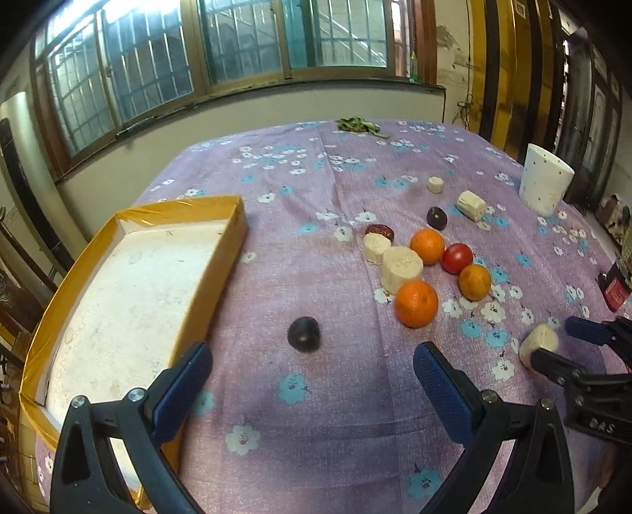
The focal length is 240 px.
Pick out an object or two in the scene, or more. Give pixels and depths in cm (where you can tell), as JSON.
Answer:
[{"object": "small dark purple plum", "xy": [303, 334], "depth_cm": 16.5}, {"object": "white floor", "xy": [130, 284], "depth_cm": 23.0}, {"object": "white dotted cup", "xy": [545, 179]}, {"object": "red tomato", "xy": [457, 257], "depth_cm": 19.4}, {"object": "pale round fruit chunk", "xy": [538, 344]}, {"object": "red date", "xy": [380, 230], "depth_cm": 23.6}]

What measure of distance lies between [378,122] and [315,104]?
0.676 meters

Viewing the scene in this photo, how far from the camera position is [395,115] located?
111.4 cm

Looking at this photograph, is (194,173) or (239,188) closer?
(239,188)

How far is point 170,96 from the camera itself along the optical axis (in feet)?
3.362

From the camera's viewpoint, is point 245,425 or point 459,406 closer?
point 459,406

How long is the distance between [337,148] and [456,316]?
15.55 inches

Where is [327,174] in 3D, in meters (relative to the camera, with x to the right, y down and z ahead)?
(0.024, -0.152, 0.356)

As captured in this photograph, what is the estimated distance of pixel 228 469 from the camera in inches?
4.47

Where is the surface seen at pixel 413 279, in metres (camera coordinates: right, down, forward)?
(0.080, 0.006, 0.181)

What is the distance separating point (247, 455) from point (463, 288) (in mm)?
213

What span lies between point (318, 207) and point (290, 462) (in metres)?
0.263

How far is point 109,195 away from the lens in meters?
1.178

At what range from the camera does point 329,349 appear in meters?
0.172

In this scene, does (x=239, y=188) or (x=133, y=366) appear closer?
(x=133, y=366)

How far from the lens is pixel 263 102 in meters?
1.018

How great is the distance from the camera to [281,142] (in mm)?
499

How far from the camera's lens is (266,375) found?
0.162m
